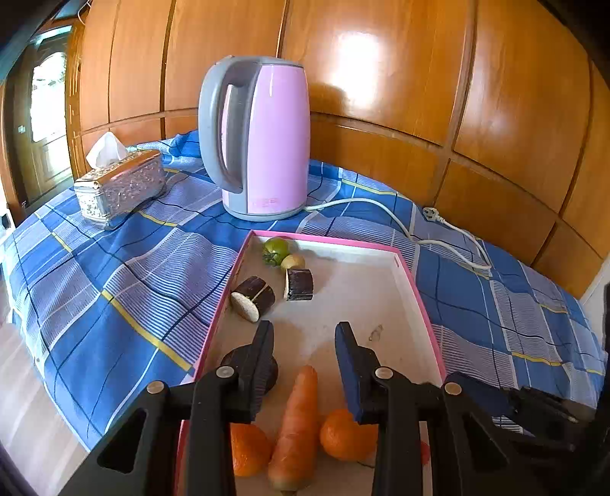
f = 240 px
Depth ordering question: pixel [160, 321] in front of pixel [245, 127] relative to the camera? Yes or no?
yes
Estimate the true distance between pixel [136, 372] and pixel [277, 447]. Measure in centimeters. A rough figure will do.
13 cm
Depth-wise, pixel [277, 447] or pixel [376, 348]: which comes first?
pixel [277, 447]
Pixel [390, 258] and pixel [136, 372]: which one is nearer to the camera?
pixel [136, 372]
I'd like the distance from the camera to pixel [120, 294]. Measure in centimeters. A rough figure will do.
20 cm
Pixel [376, 348] and pixel [390, 258]: distance? Measure in centimeters. A rough figure will do.
12 cm
